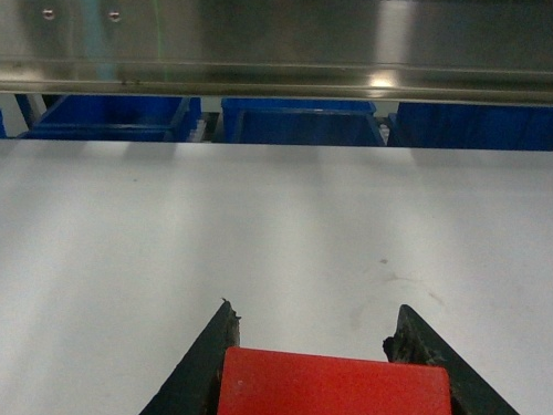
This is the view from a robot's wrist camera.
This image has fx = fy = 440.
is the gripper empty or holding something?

holding something

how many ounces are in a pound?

16 ounces

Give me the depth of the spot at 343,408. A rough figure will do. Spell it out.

six centimetres

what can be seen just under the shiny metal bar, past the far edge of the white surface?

blue bins

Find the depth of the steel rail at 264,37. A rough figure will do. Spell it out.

forty centimetres

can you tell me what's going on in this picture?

a black gripper is holding a red block over a plain white surface, with a shiny metal rail and some blue bins at the far side.

